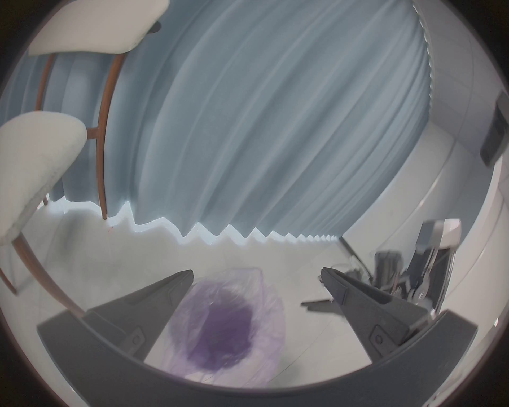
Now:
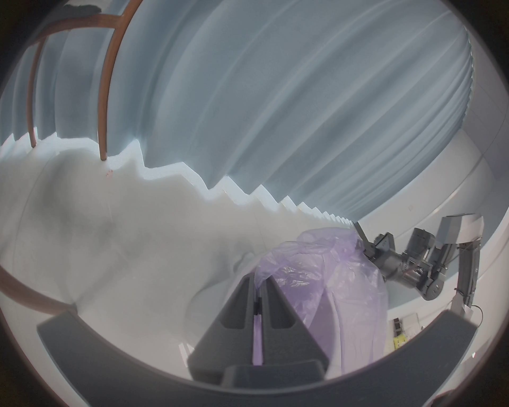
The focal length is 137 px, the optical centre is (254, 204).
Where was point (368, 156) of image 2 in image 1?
[321, 184]
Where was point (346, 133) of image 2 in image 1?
[287, 175]
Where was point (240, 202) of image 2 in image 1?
[211, 241]
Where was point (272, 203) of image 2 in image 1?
[240, 238]
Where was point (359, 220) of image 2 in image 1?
[343, 234]
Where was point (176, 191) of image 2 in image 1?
[159, 240]
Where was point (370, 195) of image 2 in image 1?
[343, 212]
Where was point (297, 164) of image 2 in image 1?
[254, 206]
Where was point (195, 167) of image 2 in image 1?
[172, 220]
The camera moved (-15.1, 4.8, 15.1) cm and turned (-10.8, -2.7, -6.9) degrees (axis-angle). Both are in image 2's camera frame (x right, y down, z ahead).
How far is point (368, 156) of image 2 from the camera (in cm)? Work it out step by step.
Same point in image 1: (321, 184)
Lens distortion: too large to triangulate
Estimated depth ≈ 59.3 cm
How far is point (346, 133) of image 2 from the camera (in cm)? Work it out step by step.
Same point in image 1: (287, 175)
Lens distortion: too large to triangulate
Estimated depth ≈ 43.9 cm
